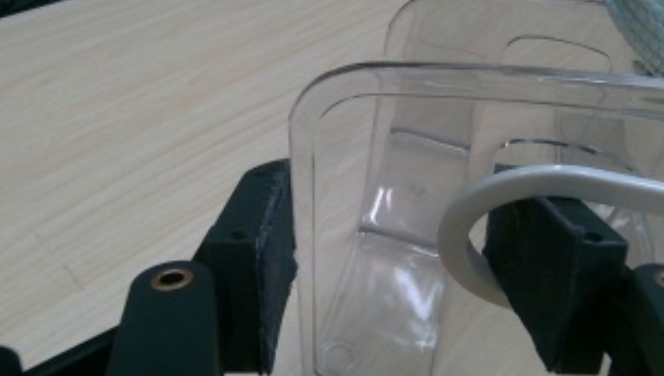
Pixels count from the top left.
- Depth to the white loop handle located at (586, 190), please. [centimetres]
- Somewhere near 8.2 centimetres.
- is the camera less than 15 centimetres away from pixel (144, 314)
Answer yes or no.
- Yes.
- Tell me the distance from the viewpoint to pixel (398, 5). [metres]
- Somewhere near 0.415 metres.
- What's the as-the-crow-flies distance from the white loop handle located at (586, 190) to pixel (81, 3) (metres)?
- 0.443 metres
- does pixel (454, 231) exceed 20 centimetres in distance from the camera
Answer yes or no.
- No.
